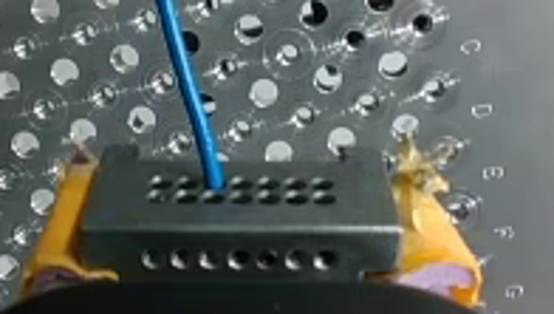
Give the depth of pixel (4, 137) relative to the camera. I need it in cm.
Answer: 27.2 cm
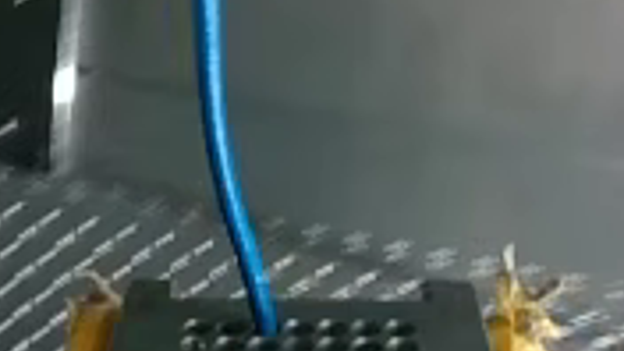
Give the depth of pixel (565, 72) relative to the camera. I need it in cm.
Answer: 45.9 cm
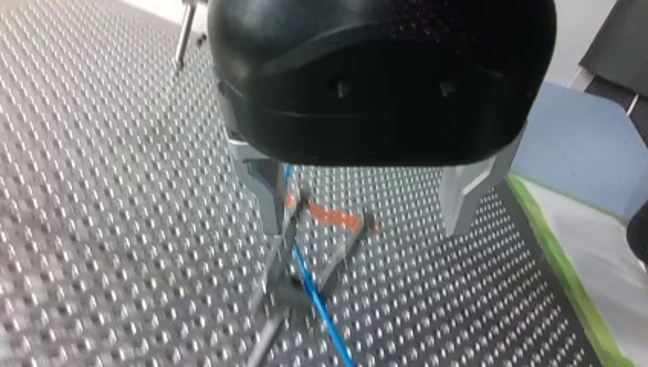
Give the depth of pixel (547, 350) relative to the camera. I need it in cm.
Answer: 46.2 cm
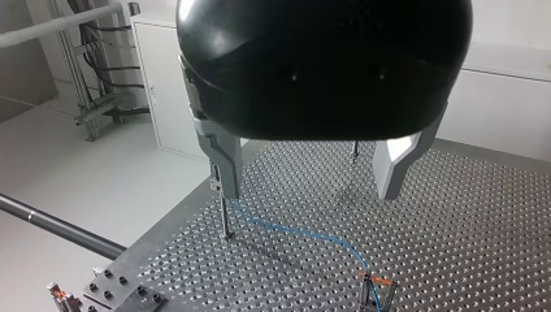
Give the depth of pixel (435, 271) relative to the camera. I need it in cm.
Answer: 63.0 cm
